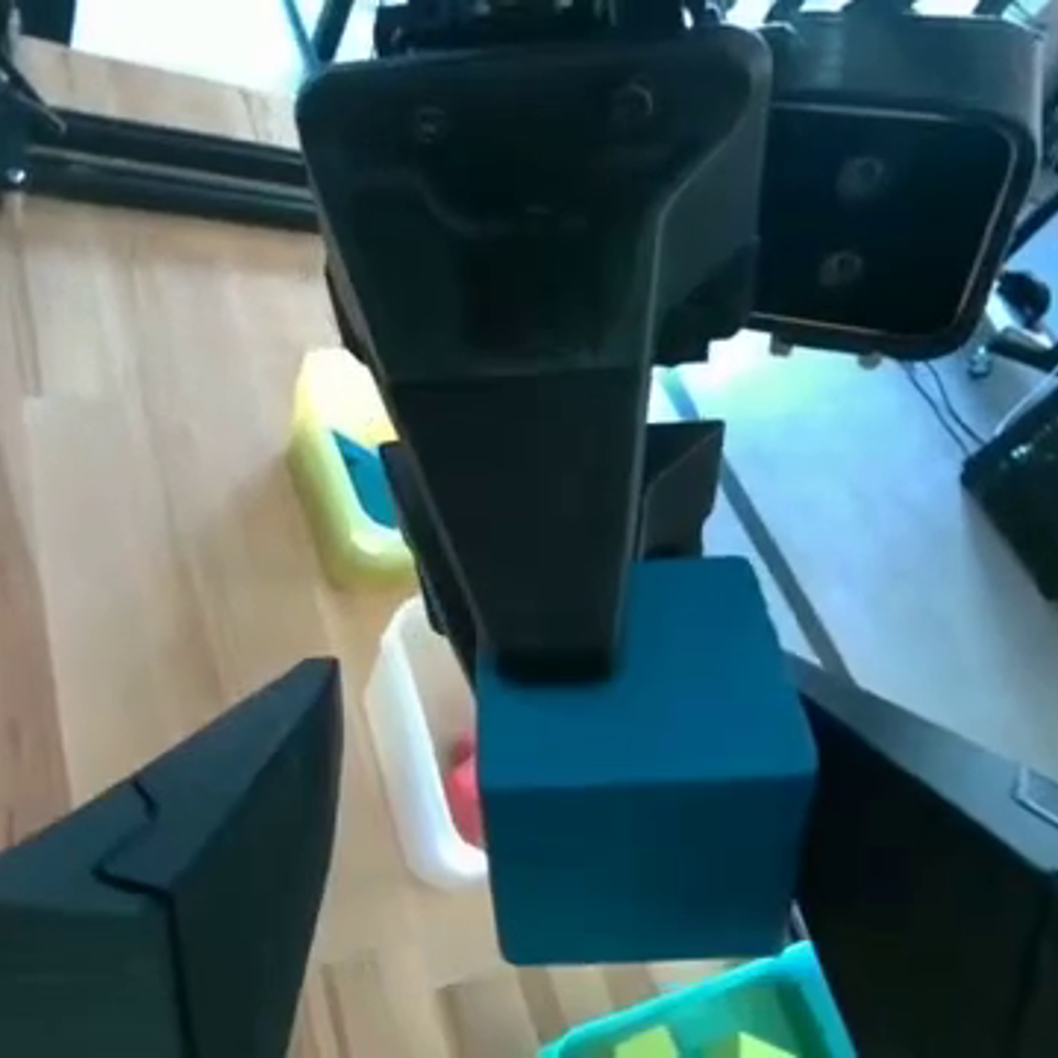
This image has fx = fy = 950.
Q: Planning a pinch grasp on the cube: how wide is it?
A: Around 1.2 inches across.
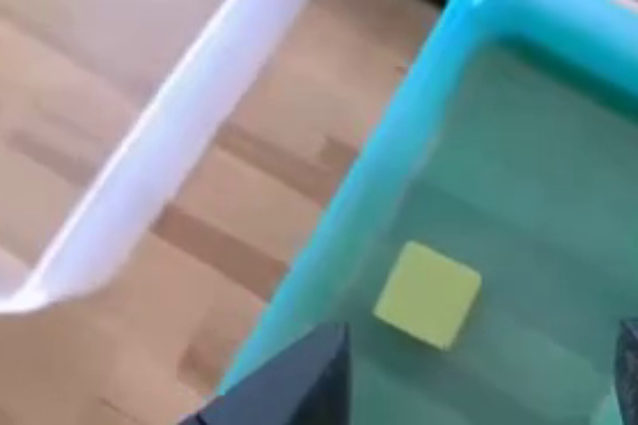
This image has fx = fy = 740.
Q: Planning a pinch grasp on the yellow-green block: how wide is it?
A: Around 1.3 inches across.
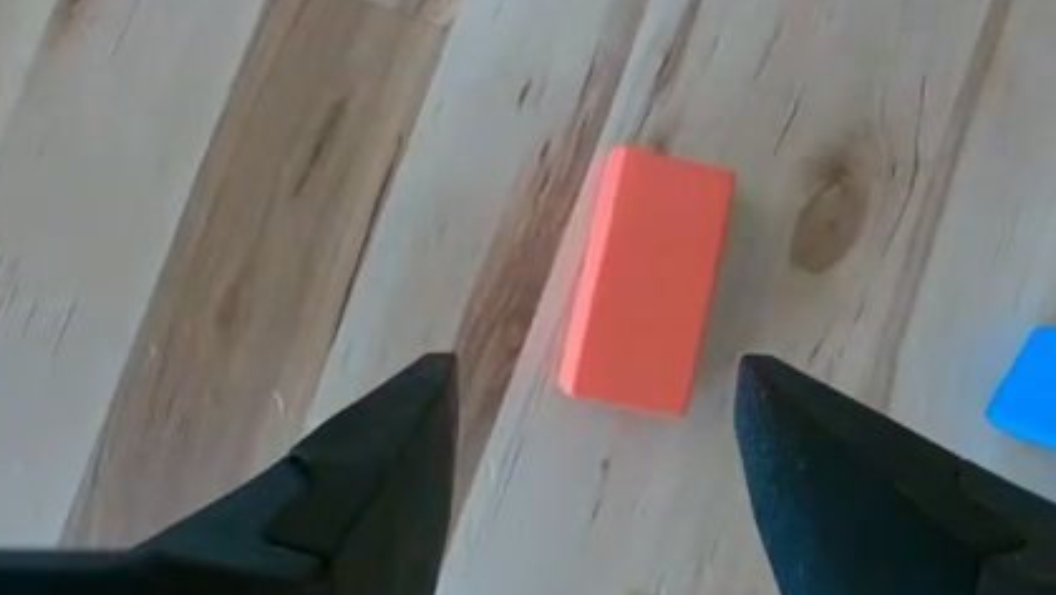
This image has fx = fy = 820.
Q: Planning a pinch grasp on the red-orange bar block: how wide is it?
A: Around 1.2 inches across.
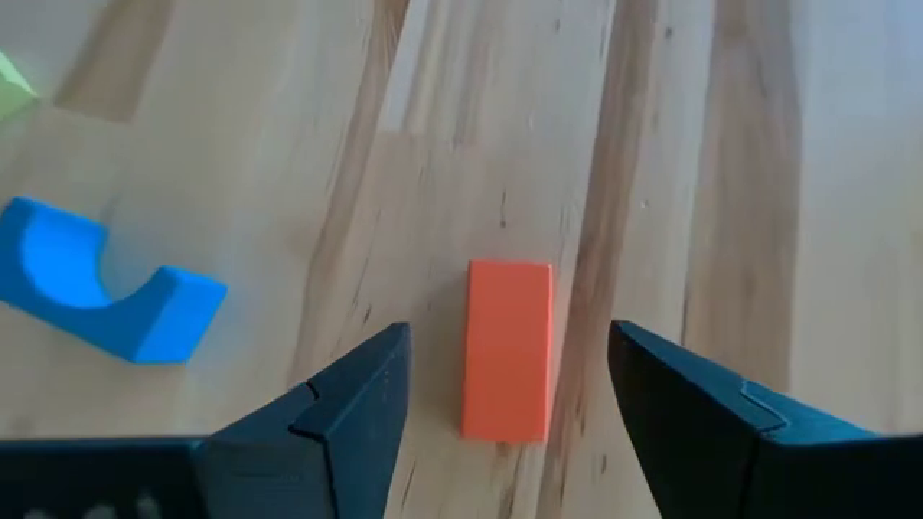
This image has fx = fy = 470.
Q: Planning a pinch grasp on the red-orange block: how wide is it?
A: Around 1.2 inches across.
